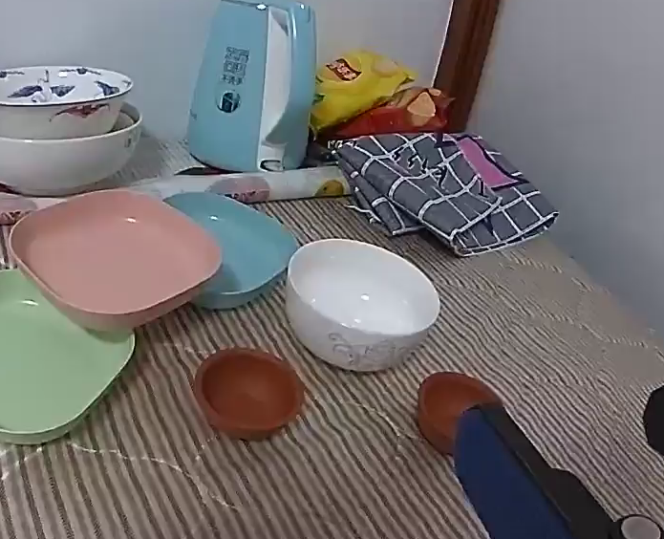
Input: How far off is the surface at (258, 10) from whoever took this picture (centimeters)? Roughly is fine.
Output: 59
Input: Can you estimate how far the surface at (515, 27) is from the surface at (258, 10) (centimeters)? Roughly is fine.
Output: 50
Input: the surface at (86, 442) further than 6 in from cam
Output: Yes
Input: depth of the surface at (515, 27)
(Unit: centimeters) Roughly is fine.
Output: 88
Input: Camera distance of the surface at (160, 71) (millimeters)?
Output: 691
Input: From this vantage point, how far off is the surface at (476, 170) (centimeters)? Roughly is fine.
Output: 76
